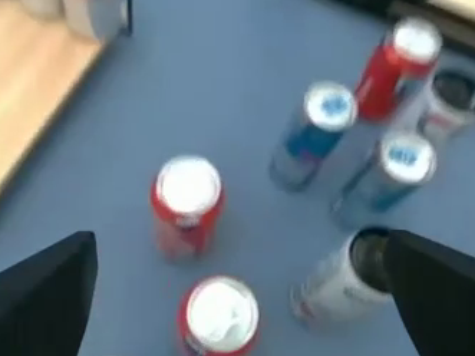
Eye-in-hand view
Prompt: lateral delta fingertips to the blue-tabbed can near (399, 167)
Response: 0.173 m right.

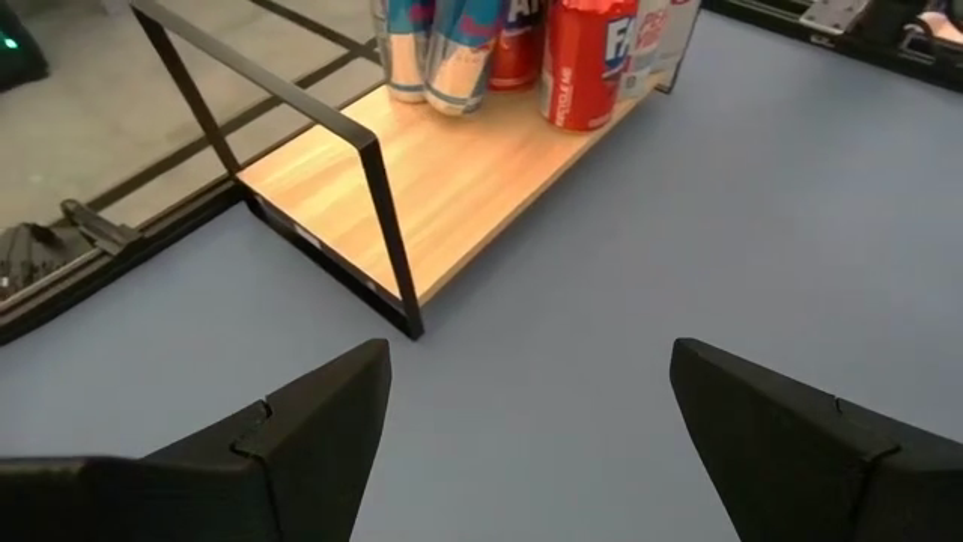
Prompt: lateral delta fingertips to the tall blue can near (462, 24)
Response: 0.028 m left.

